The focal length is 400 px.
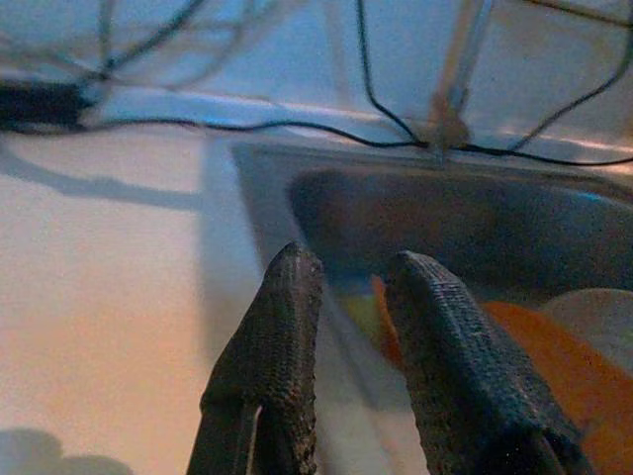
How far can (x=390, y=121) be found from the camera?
0.51 m

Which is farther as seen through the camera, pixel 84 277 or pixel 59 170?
pixel 59 170

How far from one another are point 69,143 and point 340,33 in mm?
308

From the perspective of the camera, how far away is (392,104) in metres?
0.51

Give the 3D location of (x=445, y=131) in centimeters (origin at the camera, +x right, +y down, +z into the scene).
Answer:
(14.6, -12.7, 46.7)

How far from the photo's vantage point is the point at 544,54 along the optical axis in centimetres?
52.8

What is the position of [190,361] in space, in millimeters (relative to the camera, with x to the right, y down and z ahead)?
(-52, 49, 160)

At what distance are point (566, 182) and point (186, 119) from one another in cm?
49.4

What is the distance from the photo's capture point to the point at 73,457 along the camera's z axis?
0.12 m

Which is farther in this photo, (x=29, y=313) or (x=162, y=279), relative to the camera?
(x=162, y=279)

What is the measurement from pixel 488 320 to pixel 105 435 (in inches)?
4.84

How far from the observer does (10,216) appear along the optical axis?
23.1 centimetres

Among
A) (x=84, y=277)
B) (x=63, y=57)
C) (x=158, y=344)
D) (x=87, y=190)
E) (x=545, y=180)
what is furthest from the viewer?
(x=545, y=180)

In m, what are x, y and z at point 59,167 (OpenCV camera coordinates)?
(-0.195, -0.054, 0.296)

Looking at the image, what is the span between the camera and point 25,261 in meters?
0.20

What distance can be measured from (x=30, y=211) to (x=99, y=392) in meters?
0.15

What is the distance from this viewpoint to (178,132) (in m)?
0.41

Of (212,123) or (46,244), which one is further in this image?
(212,123)

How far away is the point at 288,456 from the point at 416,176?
1.426ft

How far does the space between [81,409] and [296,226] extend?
0.572 ft

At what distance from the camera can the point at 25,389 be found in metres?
0.14

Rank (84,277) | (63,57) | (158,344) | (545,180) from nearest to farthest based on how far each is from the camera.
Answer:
(158,344)
(84,277)
(63,57)
(545,180)

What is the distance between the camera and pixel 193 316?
183 mm
